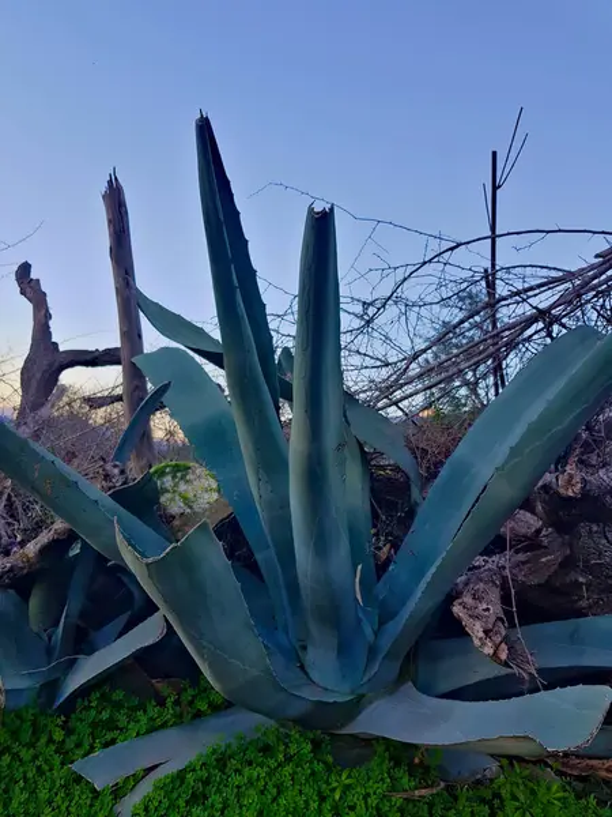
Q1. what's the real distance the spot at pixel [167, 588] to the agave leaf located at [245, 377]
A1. 45.6cm.

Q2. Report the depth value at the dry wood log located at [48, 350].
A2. 402.2cm.

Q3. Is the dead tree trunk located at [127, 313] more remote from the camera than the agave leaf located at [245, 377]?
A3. Yes.

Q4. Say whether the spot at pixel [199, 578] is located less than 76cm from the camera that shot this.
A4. No.

